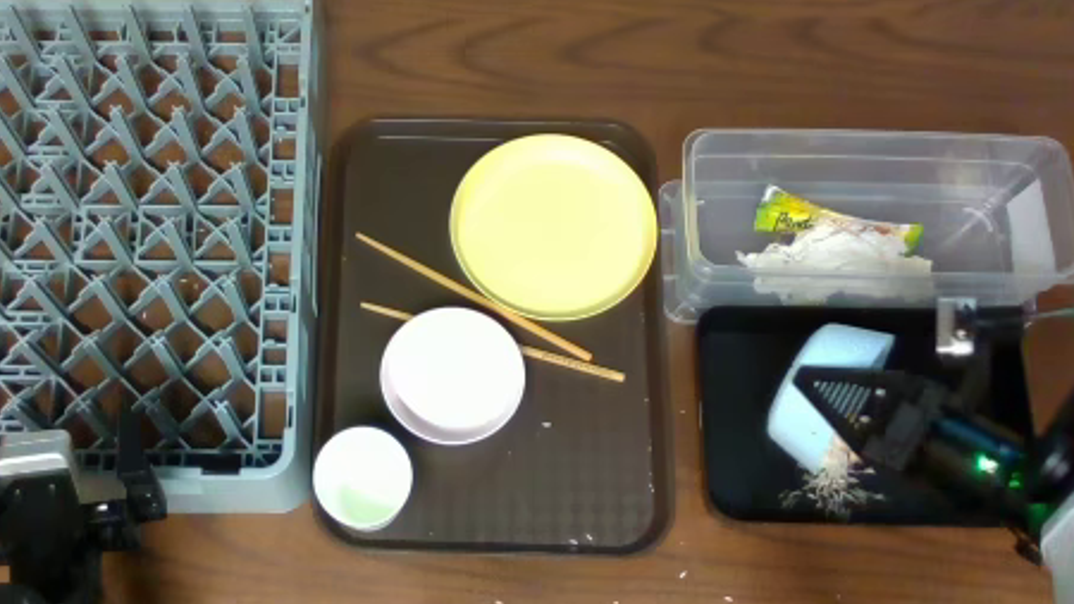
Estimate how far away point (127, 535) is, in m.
0.718
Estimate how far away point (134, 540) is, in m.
0.729
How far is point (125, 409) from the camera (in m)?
0.747
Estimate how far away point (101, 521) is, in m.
0.690
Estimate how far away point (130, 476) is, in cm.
70.3
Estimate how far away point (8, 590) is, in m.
0.603
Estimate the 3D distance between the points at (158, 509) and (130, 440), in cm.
5.3
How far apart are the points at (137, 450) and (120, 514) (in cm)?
4.7
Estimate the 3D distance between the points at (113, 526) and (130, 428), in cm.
7.0
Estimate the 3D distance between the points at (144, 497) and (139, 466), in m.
0.024
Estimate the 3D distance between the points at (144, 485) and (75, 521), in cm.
5.0
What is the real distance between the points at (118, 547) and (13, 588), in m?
0.138
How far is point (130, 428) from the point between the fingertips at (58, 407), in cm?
6.2
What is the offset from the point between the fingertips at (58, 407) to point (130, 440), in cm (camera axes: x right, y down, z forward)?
5.8, 2.0, -3.2
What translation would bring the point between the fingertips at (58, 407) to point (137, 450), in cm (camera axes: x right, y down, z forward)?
6.4, 2.6, -3.9
